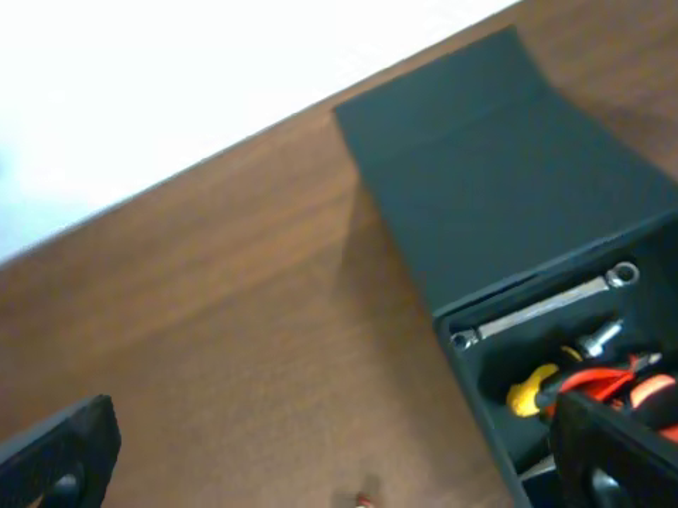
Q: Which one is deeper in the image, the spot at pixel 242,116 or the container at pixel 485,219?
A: The spot at pixel 242,116.
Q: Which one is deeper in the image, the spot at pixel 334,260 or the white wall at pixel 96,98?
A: The spot at pixel 334,260.
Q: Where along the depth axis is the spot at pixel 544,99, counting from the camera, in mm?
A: It's 428 mm away.
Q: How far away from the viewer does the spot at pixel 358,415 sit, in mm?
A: Roughly 405 mm.
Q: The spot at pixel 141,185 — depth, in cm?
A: Somewhere near 49.3 cm.
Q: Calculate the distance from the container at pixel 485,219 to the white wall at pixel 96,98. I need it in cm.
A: Roughly 32.4 cm.
